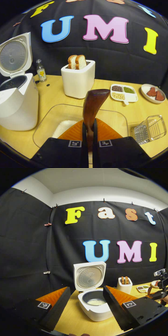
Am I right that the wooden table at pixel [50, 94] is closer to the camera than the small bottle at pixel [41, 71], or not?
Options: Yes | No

Yes

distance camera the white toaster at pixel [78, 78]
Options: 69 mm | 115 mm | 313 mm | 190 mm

313 mm

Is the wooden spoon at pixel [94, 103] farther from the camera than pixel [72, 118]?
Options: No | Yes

No

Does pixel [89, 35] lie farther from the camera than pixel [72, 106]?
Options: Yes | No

Yes

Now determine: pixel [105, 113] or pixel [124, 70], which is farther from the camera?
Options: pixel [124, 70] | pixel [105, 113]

pixel [124, 70]

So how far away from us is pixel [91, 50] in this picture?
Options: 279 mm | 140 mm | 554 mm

554 mm

